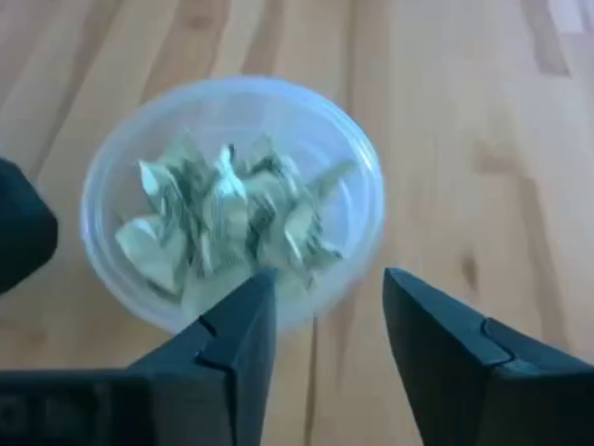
Please determine how far apart the spot at pixel x=531, y=82 and the spot at pixel x=312, y=34 are. [cm] Number only. 16.7
I want to know how far the spot at pixel x=337, y=361 is from the spot at pixel x=111, y=228. [cm] Number only. 12.2
State how much farther from the camera the spot at pixel x=111, y=228 is than the spot at pixel x=465, y=405. [cm] Number only. 7.1
